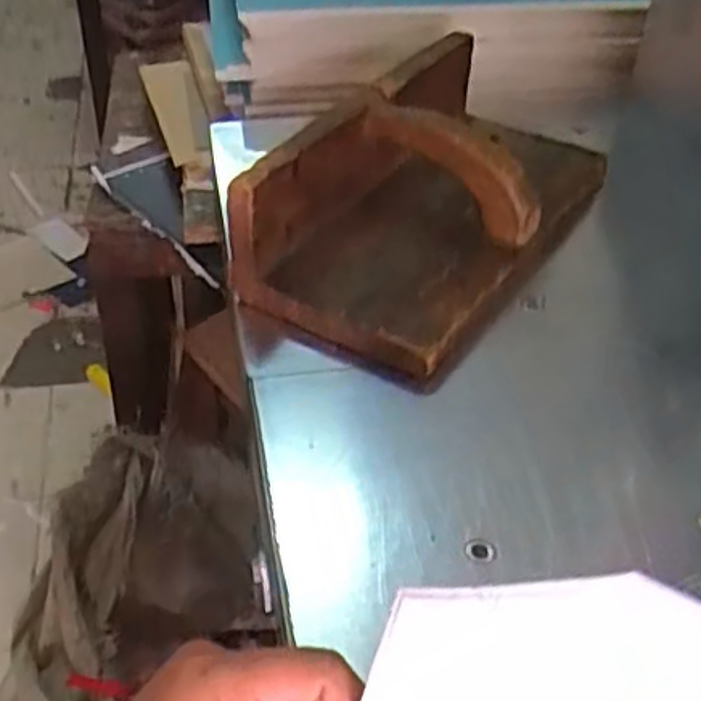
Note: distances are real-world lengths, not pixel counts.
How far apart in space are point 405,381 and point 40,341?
4.526 ft

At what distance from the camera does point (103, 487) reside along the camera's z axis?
96.7 cm

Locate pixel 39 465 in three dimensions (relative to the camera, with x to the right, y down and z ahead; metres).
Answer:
(-0.582, 0.215, 1.646)

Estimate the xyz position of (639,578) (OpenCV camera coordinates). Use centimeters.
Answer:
(6.9, 5.5, 22.1)

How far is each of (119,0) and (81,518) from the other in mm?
1497

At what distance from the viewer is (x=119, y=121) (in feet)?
3.518

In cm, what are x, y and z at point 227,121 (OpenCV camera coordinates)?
(-11.8, -21.9, 85.9)

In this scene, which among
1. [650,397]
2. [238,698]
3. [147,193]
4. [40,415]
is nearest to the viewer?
[238,698]

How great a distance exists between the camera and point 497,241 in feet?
2.145

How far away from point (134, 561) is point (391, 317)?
0.577 meters

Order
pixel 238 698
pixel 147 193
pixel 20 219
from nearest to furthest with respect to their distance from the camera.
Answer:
pixel 238 698 < pixel 147 193 < pixel 20 219

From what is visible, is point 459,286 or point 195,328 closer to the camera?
point 459,286

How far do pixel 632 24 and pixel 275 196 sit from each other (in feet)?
1.535

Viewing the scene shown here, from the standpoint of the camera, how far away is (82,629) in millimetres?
950

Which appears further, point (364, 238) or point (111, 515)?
point (111, 515)

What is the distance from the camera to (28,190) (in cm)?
211.0

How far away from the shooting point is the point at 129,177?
989 millimetres

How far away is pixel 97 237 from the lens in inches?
36.30

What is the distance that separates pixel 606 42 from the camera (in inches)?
34.53

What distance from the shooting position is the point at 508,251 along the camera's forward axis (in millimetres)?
657

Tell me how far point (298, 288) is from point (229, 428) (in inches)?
19.88

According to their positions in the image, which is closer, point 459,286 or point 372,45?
point 459,286

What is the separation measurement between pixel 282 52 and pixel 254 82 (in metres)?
0.044
